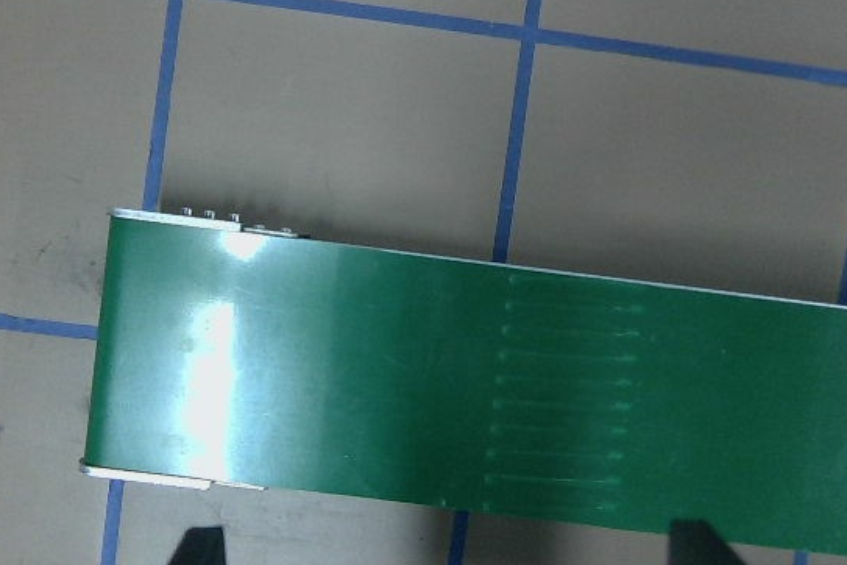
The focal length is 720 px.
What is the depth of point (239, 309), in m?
0.430
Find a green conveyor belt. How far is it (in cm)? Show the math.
Position in the image: (306, 364)
Endpoints: (480, 511), (509, 268)
Apparent size = √((509 - 480)² + (511 - 268)²) = 245 px
True size ≈ 14.6 cm
Distance from the camera = focal length · true size / apparent size = 720 · 14.6 / 245 = 42.9 cm
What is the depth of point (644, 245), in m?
0.501
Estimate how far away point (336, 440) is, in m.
0.432
